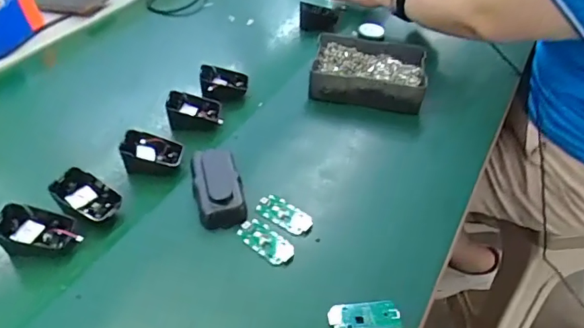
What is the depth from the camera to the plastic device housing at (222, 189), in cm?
54.3
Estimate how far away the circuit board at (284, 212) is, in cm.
53.3
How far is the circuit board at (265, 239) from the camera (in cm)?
50.5
